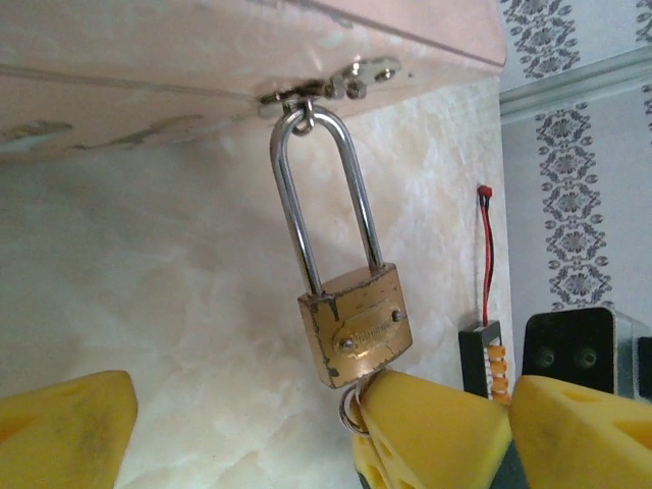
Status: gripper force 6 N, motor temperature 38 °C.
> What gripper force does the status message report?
6 N
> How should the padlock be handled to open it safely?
Hold the lock body steady and turn the key gently, without yanking on the latch.
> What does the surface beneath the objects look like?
Pale, cream, marble-patterned
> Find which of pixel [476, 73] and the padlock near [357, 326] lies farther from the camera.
pixel [476, 73]
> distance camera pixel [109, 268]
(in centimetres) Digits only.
11.4
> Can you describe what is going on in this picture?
A worn brass padlock with a long shackle hangs from the latch of a chipped pink box, and a key ring and yellow gripper parts are at its lower end. To the right are a black item with orange parts and a red and black cable, and another dark object. Behind them is a pale wall with a grey decorative pattern.
